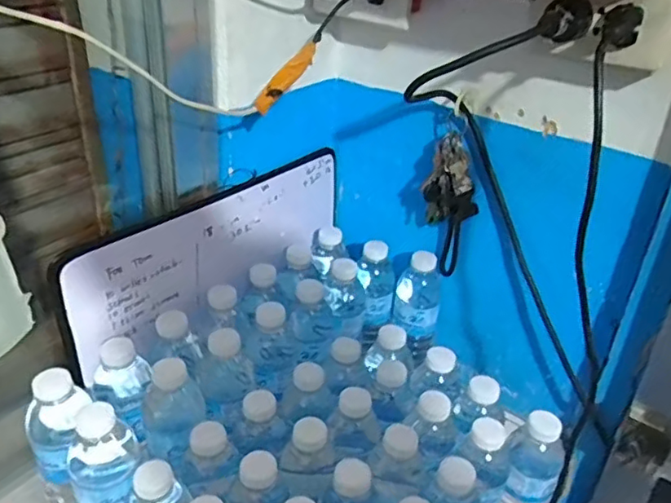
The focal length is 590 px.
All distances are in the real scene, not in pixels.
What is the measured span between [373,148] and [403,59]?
0.12 metres

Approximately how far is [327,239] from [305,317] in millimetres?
123

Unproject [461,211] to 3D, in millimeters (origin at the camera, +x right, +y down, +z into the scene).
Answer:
(148, -47, 680)

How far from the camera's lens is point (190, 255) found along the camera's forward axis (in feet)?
2.13

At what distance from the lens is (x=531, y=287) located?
27.31 inches

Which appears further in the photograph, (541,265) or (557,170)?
(541,265)

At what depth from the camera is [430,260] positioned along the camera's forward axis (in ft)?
2.45

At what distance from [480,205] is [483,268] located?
8.7cm

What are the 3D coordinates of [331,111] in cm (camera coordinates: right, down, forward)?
(-0.5, -18.5, 76.7)

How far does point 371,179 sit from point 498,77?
0.739 ft

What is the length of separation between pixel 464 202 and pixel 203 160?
299 mm

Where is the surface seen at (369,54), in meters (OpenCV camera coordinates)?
(0.042, -0.241, 0.708)

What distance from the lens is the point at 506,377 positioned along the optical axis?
789mm

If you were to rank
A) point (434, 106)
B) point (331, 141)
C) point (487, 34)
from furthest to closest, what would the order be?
point (331, 141) > point (434, 106) > point (487, 34)

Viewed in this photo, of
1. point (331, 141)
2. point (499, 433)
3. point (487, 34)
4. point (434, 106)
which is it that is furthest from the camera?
point (331, 141)

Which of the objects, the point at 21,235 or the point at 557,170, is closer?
the point at 557,170

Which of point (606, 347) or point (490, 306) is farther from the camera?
point (490, 306)

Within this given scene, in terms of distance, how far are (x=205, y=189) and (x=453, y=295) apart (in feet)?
1.11

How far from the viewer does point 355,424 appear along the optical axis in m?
0.59

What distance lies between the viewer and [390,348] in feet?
2.20

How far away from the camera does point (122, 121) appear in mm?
707

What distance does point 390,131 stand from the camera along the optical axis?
0.74m

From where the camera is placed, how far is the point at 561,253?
0.69 meters
